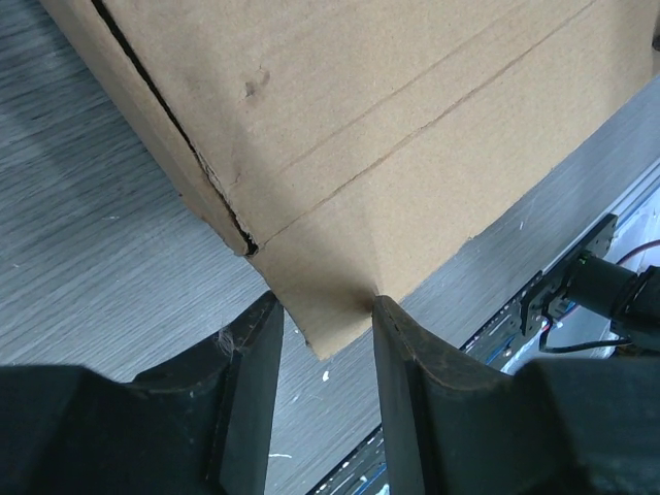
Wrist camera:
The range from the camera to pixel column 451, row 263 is thirty-three centimetres.
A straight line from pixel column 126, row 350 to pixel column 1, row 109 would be eleven centimetres long.
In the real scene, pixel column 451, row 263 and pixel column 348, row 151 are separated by twenty-three centimetres, point to point.
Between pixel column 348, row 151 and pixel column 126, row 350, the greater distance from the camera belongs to pixel column 126, row 350.
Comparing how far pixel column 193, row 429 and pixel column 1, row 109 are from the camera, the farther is pixel column 1, row 109.
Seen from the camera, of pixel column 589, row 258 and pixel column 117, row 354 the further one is pixel column 589, row 258.
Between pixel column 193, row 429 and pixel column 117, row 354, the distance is fifteen centimetres.
